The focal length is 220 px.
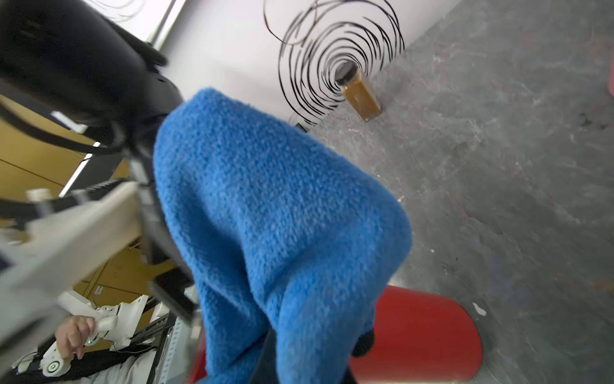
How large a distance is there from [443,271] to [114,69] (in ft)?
1.064

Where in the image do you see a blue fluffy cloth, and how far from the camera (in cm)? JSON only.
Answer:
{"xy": [275, 216], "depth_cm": 5.9}

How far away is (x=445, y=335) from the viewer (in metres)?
0.161

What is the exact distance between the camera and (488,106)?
11.26 inches

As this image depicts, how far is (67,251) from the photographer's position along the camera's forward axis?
101 millimetres

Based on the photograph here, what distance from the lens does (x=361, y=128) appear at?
0.449m

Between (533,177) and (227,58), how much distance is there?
60.2 cm

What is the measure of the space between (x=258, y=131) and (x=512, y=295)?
263mm

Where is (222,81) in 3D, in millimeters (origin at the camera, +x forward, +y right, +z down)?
(569, -208, -272)

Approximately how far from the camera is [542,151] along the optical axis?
22.5cm

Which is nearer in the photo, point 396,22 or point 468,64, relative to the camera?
point 468,64

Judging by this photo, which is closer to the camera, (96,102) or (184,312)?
(96,102)

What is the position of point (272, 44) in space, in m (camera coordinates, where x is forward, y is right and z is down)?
(0.520, -0.069, -0.331)

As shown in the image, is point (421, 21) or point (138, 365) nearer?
point (421, 21)

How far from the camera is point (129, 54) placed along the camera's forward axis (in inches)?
5.20

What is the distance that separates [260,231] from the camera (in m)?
0.060

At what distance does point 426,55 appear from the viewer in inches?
16.36

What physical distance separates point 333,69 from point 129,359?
43.54 inches
